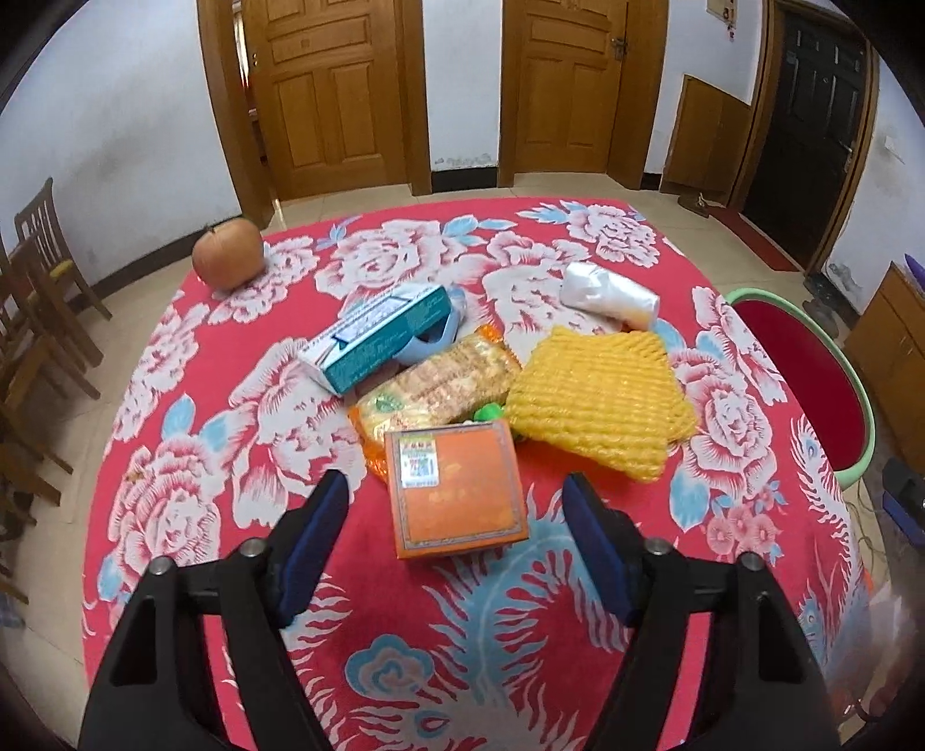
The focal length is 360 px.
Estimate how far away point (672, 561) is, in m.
0.065
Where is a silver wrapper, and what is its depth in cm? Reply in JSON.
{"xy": [592, 287], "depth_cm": 22.7}
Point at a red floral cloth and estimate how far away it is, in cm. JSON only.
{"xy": [496, 647], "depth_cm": 11.9}
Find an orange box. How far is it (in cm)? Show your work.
Location: (454, 478)
Edges: (390, 496), (520, 482)
Size in pixels = √((520 - 390)² + (496 - 482)²) = 131 px
Physical size ≈ 4.2 cm
Distance = focal length · physical size / size in pixels = 360 · 4.2 / 131 = 11.5 cm
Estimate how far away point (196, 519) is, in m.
0.149
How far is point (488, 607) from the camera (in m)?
0.131
